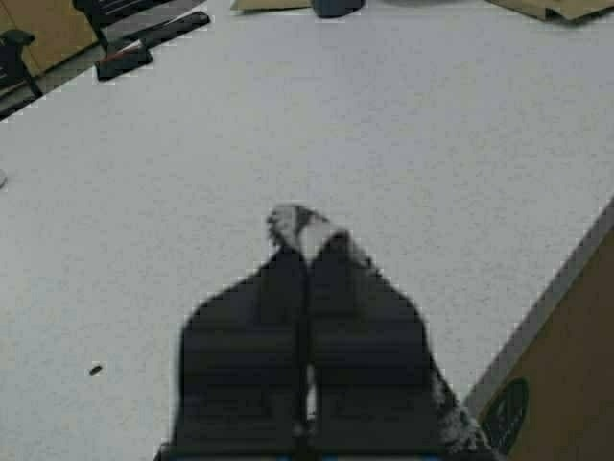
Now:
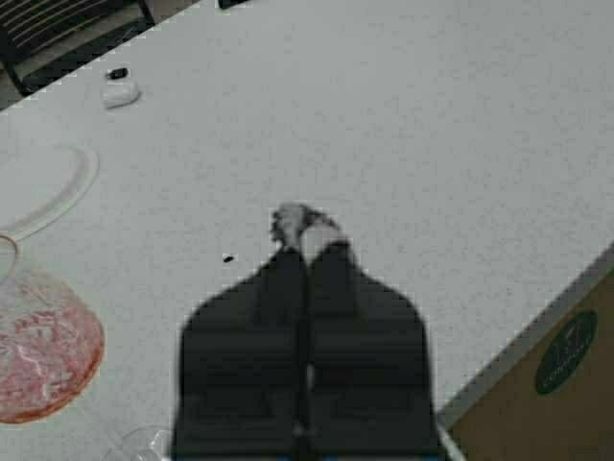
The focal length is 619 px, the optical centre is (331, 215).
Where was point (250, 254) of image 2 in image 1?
[120, 361]
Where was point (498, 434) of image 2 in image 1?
out of view
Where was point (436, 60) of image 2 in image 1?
[328, 115]
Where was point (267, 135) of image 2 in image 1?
[145, 215]
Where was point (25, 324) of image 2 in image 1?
out of view
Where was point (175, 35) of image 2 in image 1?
[50, 112]
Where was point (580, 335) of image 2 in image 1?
[514, 411]
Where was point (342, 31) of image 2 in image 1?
[228, 93]
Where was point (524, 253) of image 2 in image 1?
[436, 326]
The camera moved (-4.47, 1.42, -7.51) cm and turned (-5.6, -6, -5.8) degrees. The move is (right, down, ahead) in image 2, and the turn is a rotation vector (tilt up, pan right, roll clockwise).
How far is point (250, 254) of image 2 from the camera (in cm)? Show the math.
In image 1: (120, 361)
Lens distortion: small
Without the rotation = (120, 361) rotated by (5.6, 6, 5.8) degrees = (183, 277)
Shift in x = 183 - 250 = -67 px
Pixels from centre = 183 - 331 = -148 px
Depth = (focal length * move right - pixels from centre * move ahead) / shift = (619 * (-4.47) - (-148) * (-7.51)) / (-67) = (-2766.93 - 1111.48) / (-67) = -3878.41 / (-67) = 57.9 cm
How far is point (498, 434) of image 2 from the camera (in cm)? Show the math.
In image 1: out of view, so can't triangulate
Depth: about 50.0 cm
